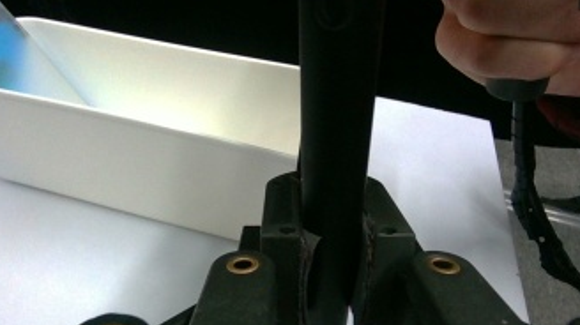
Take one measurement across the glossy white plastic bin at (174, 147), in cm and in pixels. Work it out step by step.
Actual size ≈ 12.5 cm
Edges: (89, 200), (120, 35)
Size in pixels = sqrt((120 - 89)^2 + (200 - 35)^2) = 168 px
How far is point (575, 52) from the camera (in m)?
0.162
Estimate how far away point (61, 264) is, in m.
0.252
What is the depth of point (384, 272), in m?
0.079
